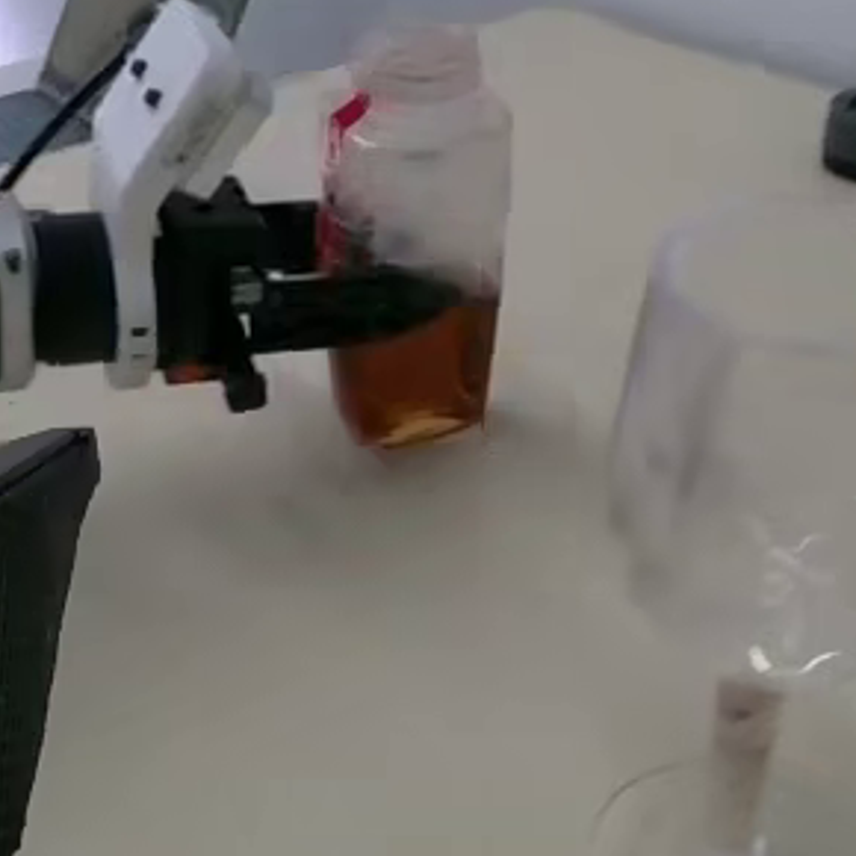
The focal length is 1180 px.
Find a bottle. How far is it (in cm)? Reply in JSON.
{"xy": [417, 169], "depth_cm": 36.5}
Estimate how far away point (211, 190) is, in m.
0.365
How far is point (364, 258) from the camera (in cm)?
38.5
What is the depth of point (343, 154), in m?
0.370
